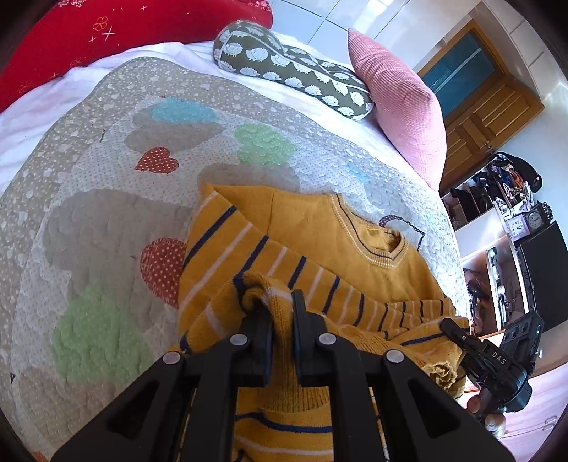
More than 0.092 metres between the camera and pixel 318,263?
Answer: yes
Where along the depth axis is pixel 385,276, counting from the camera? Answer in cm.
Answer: About 26.0 centimetres from the camera.
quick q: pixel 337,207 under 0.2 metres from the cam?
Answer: no
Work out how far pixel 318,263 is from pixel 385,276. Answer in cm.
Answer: My estimate is 10.7 centimetres.
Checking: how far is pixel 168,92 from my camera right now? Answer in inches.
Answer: Around 9.4 inches.
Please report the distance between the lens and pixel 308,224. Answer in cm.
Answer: Looks like 23.6 centimetres.
